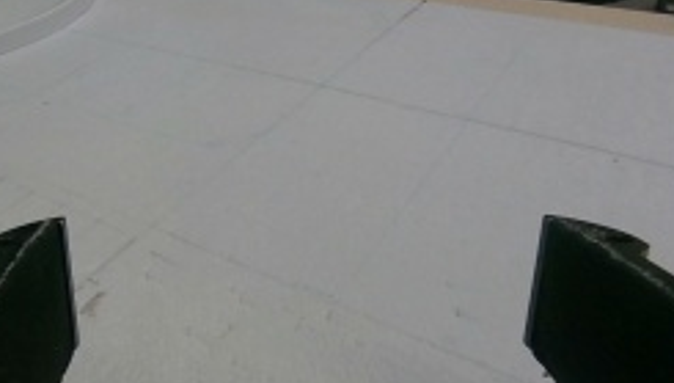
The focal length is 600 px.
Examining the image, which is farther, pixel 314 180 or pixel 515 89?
pixel 515 89

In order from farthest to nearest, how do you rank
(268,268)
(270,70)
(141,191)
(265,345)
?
(270,70) → (141,191) → (268,268) → (265,345)

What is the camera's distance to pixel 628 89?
0.953 ft

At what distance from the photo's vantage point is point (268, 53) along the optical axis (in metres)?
0.332

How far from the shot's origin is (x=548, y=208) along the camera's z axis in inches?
8.67

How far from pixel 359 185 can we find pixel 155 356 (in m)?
0.102

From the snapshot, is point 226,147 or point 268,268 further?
point 226,147

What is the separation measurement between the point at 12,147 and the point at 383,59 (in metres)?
0.189

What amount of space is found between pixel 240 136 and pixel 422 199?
85 mm

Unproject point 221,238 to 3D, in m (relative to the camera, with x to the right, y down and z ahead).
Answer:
(-0.041, 0.016, 0.205)

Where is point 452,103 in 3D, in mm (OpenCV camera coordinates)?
(50, -39, 282)

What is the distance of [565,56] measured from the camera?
32.0 cm

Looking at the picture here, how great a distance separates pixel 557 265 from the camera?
100 millimetres

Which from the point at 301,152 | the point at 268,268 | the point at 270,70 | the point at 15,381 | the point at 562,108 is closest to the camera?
the point at 15,381

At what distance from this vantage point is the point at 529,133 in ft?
0.857

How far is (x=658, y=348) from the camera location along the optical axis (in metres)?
0.079

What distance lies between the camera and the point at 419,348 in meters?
0.168

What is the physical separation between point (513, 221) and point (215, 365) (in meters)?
0.112

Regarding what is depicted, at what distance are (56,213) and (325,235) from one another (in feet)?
0.338

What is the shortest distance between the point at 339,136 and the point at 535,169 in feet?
0.252

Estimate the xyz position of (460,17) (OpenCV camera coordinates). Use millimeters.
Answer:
(69, -99, 365)

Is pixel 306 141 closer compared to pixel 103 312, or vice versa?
pixel 103 312

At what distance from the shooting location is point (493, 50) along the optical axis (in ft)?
1.071
